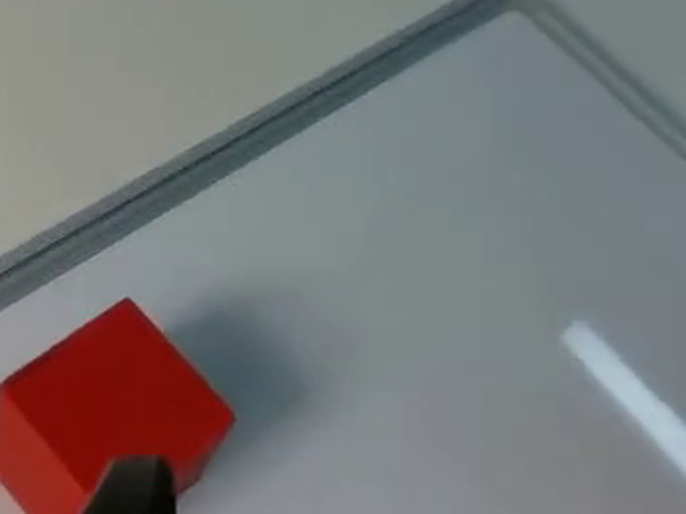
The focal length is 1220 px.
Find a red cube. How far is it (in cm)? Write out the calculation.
Location: (110, 395)
Edge pixels: (17, 498), (185, 361)
Apparent size = sqrt((185 - 17)^2 + (498 - 361)^2) = 217 px
Actual size ≈ 6.6 cm
Distance from the camera = focal length * actual size / apparent size = 1220 * 6.6 / 217 = 37.1 cm
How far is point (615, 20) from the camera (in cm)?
60.0
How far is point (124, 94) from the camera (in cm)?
49.0
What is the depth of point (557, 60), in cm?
56.5
